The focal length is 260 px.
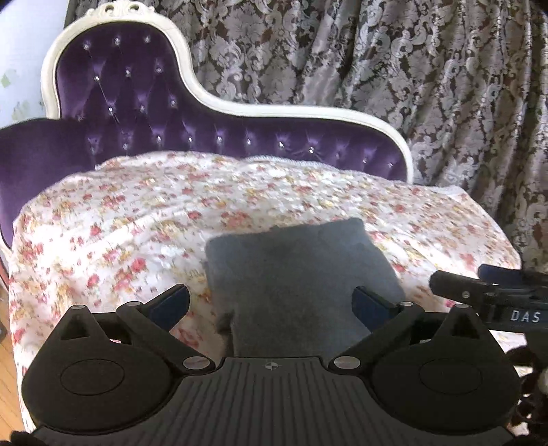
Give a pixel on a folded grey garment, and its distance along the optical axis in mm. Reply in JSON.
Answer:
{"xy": [295, 268], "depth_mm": 292}

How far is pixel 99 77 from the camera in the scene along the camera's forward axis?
1.587 ft

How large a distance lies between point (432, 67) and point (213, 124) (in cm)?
75.3

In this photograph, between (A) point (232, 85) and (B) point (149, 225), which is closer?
(B) point (149, 225)

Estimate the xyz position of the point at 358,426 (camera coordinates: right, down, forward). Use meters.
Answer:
(0.018, 0.040, 0.039)

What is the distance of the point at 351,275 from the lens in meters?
0.287

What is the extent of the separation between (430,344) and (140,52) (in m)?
0.817

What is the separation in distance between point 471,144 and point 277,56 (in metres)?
0.723

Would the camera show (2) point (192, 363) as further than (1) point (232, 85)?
No

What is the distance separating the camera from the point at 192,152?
0.629 meters

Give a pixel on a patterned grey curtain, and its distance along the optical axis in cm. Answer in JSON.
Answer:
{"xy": [377, 51], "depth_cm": 59.8}

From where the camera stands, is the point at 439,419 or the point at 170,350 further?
the point at 170,350

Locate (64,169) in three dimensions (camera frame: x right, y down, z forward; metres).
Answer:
(-0.489, -0.145, 0.451)

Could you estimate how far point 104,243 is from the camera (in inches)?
11.86

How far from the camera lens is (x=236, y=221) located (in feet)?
1.295

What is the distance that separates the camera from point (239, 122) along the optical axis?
27.24 inches

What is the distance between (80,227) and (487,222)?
1.011 m

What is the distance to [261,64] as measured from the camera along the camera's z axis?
2.201ft

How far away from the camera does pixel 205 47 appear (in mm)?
612
